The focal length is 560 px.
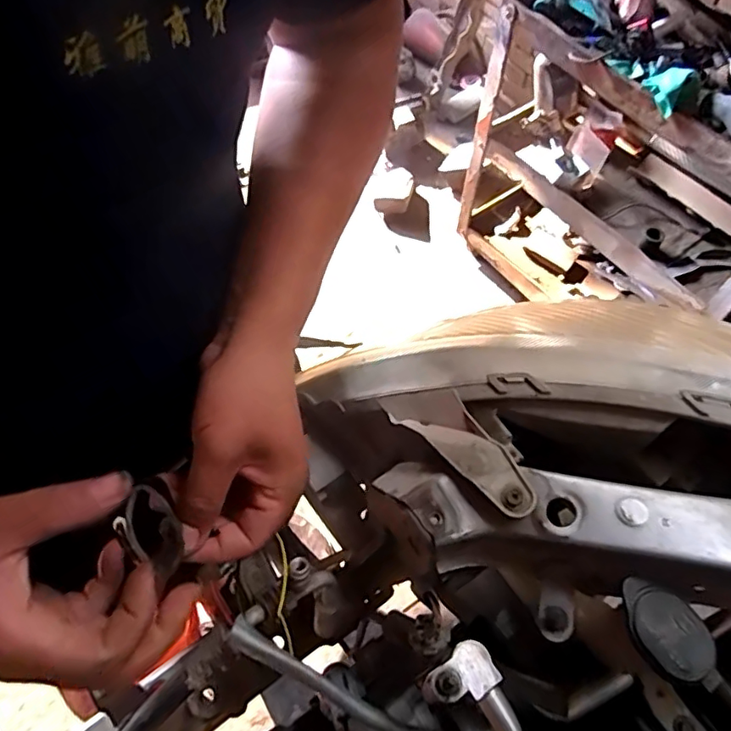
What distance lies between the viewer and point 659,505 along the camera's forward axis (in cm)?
34.3

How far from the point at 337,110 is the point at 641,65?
93.3cm

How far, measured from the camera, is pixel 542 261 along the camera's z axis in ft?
5.47

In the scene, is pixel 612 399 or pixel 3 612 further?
pixel 612 399

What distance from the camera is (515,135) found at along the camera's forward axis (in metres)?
1.50

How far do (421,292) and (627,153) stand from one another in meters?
0.69

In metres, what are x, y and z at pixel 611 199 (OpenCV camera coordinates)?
(0.600, -0.408, 1.335)

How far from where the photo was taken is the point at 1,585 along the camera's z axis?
0.892ft

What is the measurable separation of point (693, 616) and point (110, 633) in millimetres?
327

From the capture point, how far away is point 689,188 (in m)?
1.35

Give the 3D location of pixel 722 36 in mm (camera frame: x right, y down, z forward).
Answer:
(732, -678, 1106)

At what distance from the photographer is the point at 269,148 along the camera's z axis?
1.259ft

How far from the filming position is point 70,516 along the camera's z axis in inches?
11.35

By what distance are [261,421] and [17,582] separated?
0.460 ft

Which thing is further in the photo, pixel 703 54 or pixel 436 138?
pixel 436 138

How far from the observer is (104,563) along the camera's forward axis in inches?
13.88

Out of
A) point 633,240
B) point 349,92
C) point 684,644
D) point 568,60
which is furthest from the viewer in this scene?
point 633,240

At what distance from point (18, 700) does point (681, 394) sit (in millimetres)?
1363

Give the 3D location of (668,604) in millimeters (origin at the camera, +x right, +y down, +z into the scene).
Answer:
(183, 143, 338)

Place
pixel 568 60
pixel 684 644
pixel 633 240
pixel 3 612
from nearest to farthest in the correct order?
pixel 3 612 < pixel 684 644 < pixel 568 60 < pixel 633 240

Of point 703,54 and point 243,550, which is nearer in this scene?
point 243,550

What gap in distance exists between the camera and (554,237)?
66.99 inches

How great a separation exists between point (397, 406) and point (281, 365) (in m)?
0.12
